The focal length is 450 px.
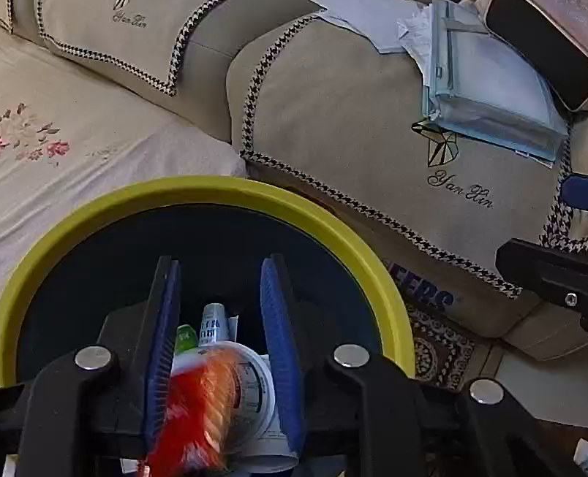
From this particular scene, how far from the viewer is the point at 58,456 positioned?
5.5cm

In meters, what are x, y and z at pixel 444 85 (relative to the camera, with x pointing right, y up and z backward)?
(0.242, 0.227, -0.649)

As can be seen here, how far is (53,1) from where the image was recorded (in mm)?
958

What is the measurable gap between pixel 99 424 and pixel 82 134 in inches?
41.18

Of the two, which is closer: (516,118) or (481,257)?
(516,118)

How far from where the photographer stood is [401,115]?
2.330 feet

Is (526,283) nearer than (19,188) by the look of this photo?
Yes

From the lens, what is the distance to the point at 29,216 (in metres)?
0.804

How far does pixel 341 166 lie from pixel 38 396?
0.739 metres

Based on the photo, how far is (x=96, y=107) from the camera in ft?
3.354

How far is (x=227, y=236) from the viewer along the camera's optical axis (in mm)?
314

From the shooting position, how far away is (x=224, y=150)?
38.31 inches

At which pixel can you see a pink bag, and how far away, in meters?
[563,27], 0.614 meters

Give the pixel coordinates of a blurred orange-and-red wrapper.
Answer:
(197,413)

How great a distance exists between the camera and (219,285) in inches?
14.23

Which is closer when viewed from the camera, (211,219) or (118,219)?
(118,219)

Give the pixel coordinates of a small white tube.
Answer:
(214, 326)

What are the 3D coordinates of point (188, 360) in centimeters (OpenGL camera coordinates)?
(-7.0, -8.6, -29.9)

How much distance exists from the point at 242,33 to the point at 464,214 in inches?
21.73

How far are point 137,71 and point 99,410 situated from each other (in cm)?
100.0

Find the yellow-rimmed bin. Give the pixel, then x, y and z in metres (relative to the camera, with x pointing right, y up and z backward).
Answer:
(44, 268), at (-0.147, -0.022, -0.240)
